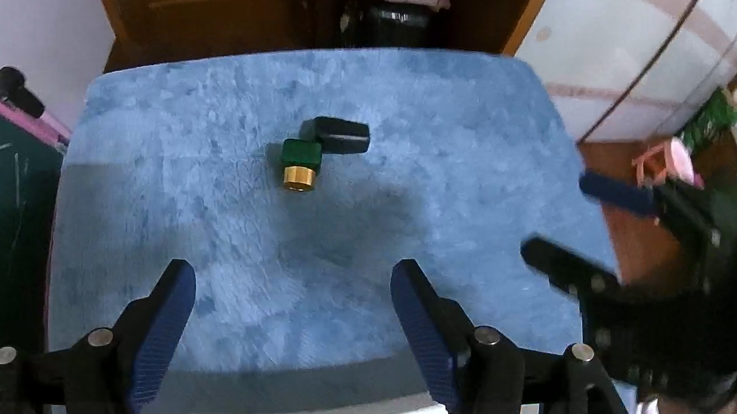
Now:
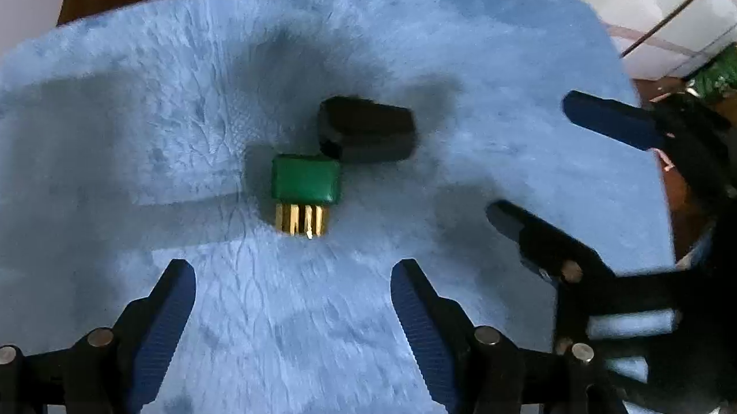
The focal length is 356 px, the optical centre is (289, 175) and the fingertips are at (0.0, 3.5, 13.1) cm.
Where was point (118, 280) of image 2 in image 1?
[176, 214]
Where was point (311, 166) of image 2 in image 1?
[305, 145]
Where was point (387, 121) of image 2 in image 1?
[353, 129]
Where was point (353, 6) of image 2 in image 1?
[338, 68]
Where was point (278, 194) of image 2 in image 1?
[286, 159]
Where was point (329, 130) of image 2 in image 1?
[317, 131]
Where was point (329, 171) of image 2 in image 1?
[315, 148]
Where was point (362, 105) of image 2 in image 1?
[338, 120]
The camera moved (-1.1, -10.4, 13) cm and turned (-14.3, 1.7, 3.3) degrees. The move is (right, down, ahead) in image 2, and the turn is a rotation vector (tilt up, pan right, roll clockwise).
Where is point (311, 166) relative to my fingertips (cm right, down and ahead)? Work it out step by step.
Match in image 1: (305, 145)
Lens distortion: small
Corrected for the turn = (305, 145) rotated by (14.3, -1.7, -3.3) degrees = (290, 51)
Disparity in y = 51 - 166 = -115 px
Pixels from centre = 51 - 175 = -124 px
Depth = (focal length × move down - pixels from centre × move ahead) / disparity = (356 × (-10.4) - (-124) × 13) / (-115) = (-3702.4 - (-1612)) / (-115) = -2090.4 / (-115) = 18.2 cm
Right of the camera = (x - centre x) × depth / focal length = (311 - 289) × 18.2 / 356 = 1.1 cm
Down from the camera = (y - centre y) × depth / focal length = (166 - 175) × 18.2 / 356 = -0.5 cm
From the fingertips = (right, down, depth) - fingertips = (1.1, -0.5, 18.2) - (0.0, 3.5, 13.1) = (1.1, -4.0, 5.1) cm
Between the fingers? no
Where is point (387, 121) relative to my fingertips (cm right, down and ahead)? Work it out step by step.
Match in image 1: (353, 129)
Lens distortion: small
Corrected for the turn = (353, 129) rotated by (14.3, -1.7, -3.3) degrees = (340, 30)
Disparity in y = 30 - 121 = -91 px
Pixels from centre = 30 - 175 = -145 px
Depth = (focal length × move down - pixels from centre × move ahead) / disparity = (356 × (-10.4) - (-145) × 13) / (-91) = (-3702.4 - (-1885)) / (-91) = -1817.4 / (-91) = 20.0 cm
Right of the camera ≈ 5.7 cm
Down from the camera ≈ -3.1 cm
From the fingertips = (right, down, depth) - fingertips = (5.7, -3.1, 20.0) - (0.0, 3.5, 13.1) = (5.7, -6.6, 6.9) cm
Between the fingers? no
